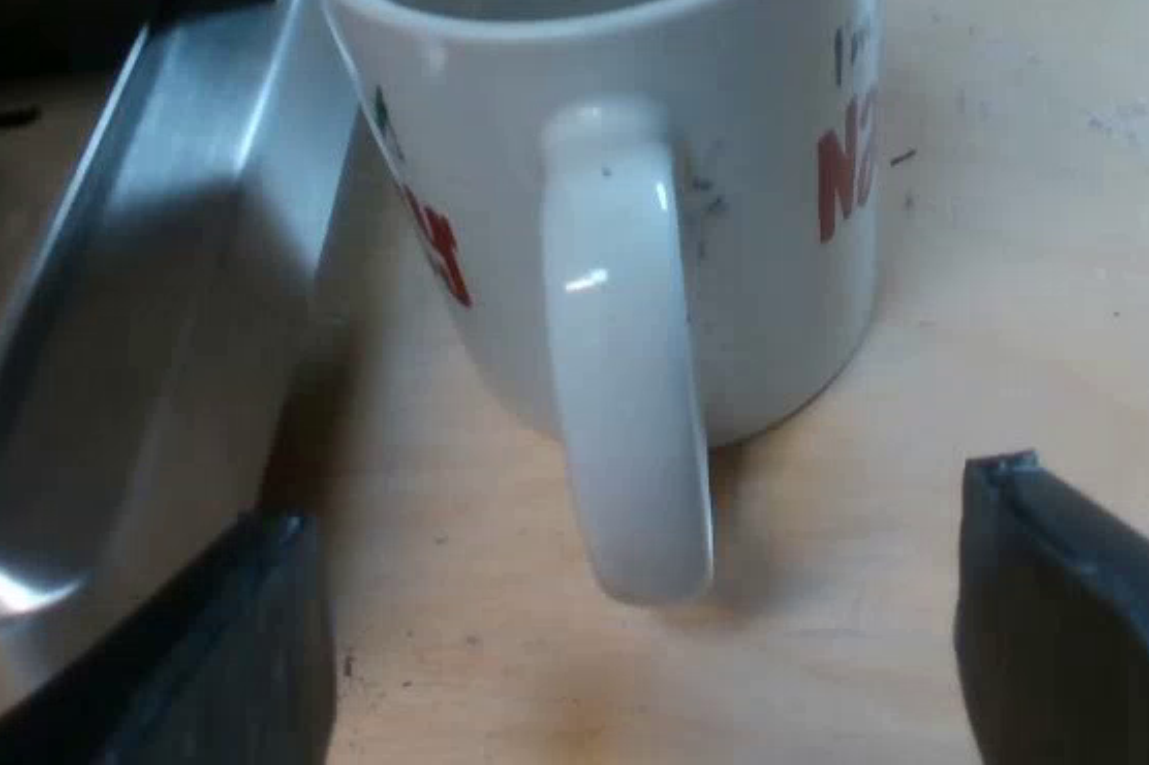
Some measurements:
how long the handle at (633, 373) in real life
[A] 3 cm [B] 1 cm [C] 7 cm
[C] 7 cm
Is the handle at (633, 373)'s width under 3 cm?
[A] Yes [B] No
[A] Yes
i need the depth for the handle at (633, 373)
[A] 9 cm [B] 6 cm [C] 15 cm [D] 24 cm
[C] 15 cm
